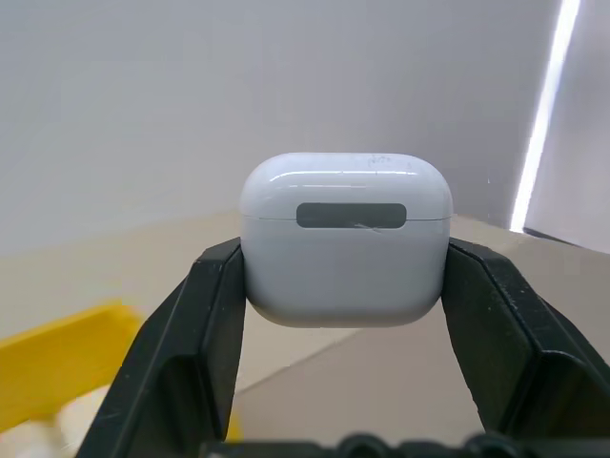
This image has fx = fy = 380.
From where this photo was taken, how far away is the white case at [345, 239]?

8.3 centimeters

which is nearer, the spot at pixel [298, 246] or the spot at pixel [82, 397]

the spot at pixel [298, 246]

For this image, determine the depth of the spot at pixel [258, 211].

8.2 centimeters

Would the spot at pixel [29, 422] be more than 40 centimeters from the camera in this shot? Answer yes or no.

no

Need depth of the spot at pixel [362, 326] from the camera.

9.2 centimeters

